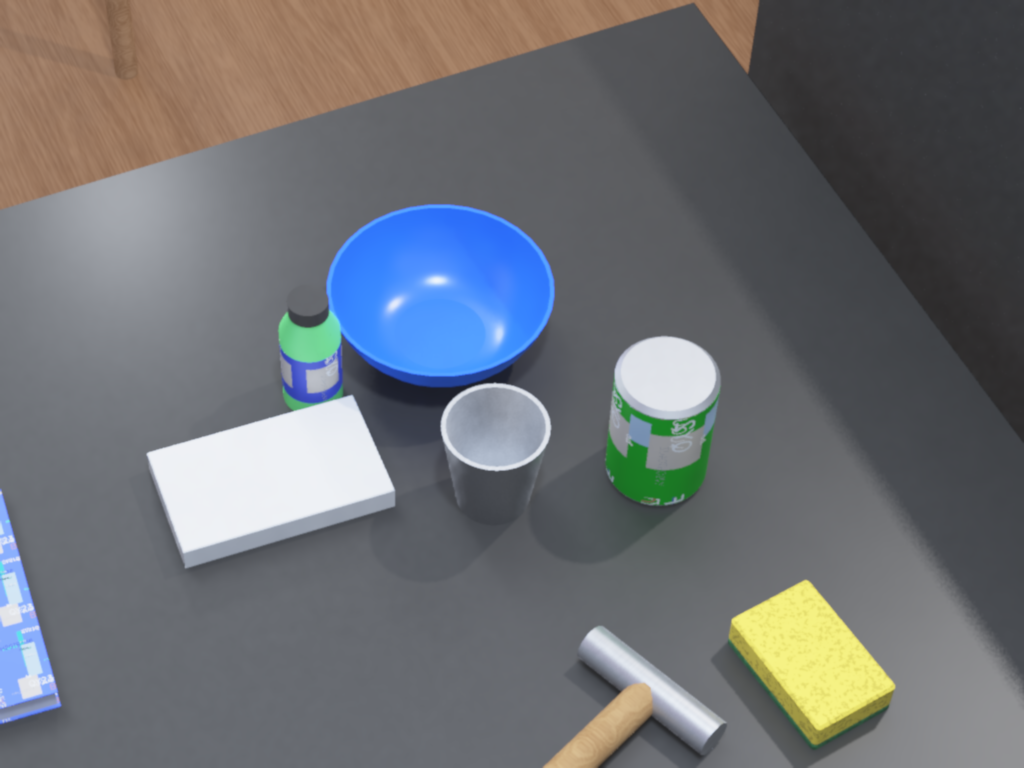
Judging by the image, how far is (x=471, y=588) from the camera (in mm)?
1608

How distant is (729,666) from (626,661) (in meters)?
0.079

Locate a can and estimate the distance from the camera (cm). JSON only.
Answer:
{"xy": [662, 420], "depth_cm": 157.5}

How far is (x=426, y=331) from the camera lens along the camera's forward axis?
1748 mm

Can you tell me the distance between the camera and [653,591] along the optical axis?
1.611m

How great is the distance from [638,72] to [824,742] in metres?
0.655

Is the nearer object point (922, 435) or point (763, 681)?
point (763, 681)

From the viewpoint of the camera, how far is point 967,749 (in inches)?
60.61

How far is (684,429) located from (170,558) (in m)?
0.373

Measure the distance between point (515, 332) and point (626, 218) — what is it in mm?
162

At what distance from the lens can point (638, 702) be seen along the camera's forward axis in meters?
1.526

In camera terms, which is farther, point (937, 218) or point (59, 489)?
point (937, 218)

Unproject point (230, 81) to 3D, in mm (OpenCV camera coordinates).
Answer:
(-341, -366, 2773)

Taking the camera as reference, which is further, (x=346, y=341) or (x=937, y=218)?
(x=937, y=218)

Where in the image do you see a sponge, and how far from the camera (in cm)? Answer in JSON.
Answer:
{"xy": [810, 664], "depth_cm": 154.3}

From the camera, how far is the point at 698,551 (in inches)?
64.32

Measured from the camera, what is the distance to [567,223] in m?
1.828

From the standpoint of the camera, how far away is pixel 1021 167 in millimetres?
1732

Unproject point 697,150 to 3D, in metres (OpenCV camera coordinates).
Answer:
(0.153, -0.192, 1.884)
